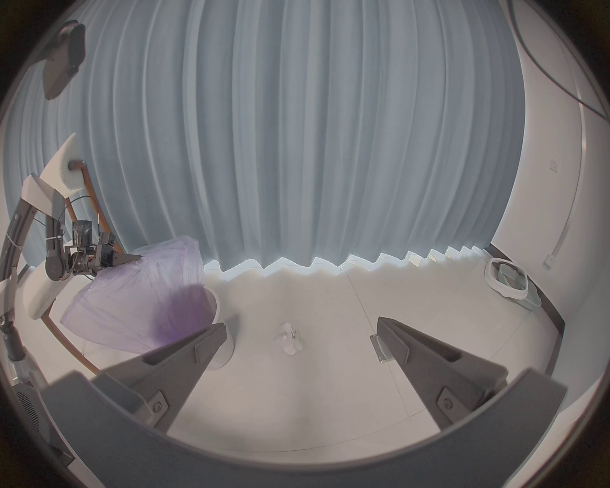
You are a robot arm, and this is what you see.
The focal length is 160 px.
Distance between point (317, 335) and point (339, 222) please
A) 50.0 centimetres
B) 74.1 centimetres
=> A) 50.0 centimetres
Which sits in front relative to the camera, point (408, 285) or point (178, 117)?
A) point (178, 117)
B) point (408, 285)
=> A) point (178, 117)
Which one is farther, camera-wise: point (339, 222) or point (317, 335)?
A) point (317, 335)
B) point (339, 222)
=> B) point (339, 222)
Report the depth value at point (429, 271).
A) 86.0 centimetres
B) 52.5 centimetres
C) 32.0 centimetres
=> A) 86.0 centimetres
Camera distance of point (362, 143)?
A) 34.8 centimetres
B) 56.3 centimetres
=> B) 56.3 centimetres
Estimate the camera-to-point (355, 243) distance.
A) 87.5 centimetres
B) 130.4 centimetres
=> A) 87.5 centimetres
